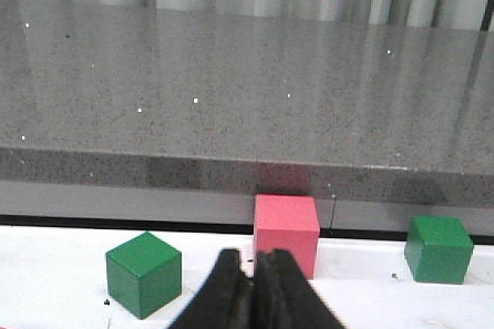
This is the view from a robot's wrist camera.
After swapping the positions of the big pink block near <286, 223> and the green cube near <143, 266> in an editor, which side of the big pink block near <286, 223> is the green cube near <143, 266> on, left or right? right
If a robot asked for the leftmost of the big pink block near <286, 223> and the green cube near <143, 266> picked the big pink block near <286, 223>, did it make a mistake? yes
